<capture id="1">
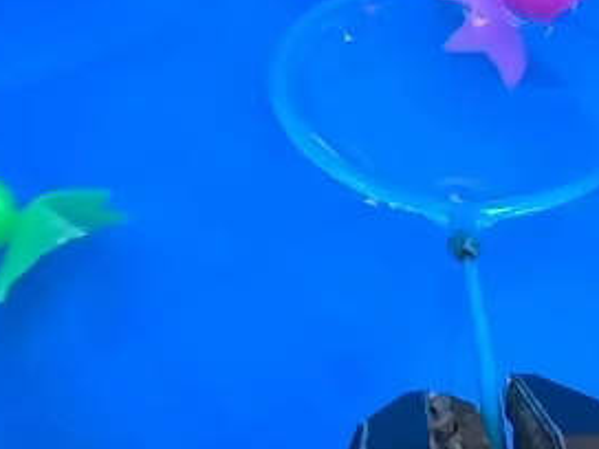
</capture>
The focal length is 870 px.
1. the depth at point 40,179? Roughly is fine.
about 7 inches
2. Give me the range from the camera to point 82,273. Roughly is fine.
about 7 inches
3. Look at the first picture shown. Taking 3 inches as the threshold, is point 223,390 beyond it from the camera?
yes
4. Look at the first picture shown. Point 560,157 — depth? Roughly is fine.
about 6 inches
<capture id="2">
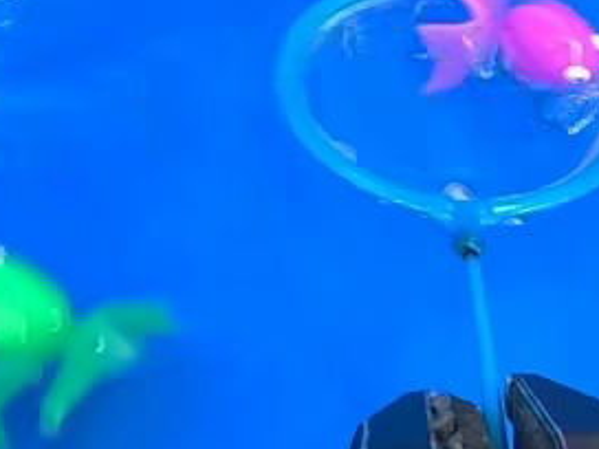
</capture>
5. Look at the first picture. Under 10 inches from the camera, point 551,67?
yes
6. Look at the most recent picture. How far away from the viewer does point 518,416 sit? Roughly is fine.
about 3 inches
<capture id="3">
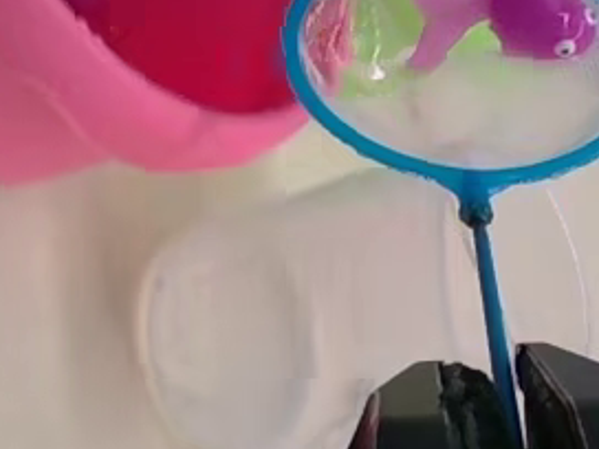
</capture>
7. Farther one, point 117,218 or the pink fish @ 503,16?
point 117,218
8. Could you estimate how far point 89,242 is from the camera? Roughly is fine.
about 10 inches
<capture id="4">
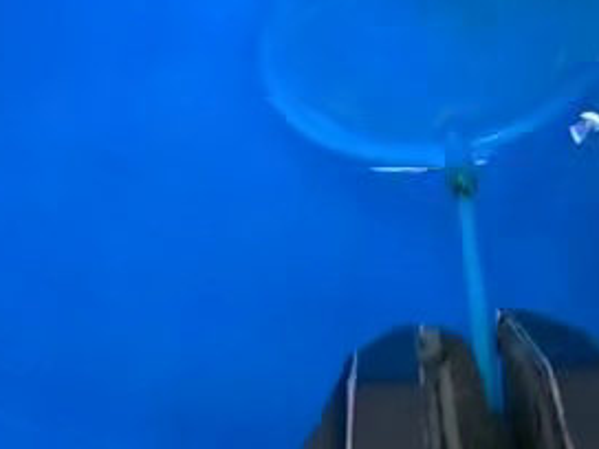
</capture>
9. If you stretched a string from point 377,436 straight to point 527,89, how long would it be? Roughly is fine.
about 4 inches
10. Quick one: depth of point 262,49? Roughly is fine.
about 7 inches
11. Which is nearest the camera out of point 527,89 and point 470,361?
point 470,361
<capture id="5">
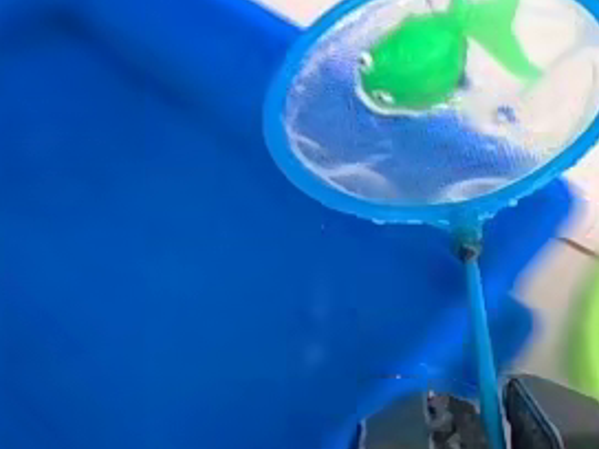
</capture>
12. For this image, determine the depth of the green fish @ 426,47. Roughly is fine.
about 7 inches
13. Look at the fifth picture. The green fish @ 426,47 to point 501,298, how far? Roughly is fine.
about 5 inches
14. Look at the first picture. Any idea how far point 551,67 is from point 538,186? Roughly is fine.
about 1 inch
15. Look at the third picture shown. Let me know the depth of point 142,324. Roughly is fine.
about 10 inches
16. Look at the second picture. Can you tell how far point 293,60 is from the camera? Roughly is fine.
about 6 inches
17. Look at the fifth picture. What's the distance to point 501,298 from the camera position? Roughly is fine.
about 11 inches
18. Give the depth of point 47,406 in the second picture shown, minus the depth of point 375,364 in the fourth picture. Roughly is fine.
3 inches
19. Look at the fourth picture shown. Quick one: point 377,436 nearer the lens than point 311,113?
yes
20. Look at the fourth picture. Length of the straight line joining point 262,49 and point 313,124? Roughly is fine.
about 1 inch
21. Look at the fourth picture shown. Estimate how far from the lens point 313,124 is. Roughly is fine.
about 7 inches
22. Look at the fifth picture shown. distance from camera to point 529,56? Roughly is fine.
about 7 inches
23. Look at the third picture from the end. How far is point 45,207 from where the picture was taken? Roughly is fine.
about 9 inches
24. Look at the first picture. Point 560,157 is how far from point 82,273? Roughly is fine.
about 4 inches
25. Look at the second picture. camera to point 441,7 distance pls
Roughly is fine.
about 7 inches
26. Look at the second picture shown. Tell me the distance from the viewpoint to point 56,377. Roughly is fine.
about 6 inches
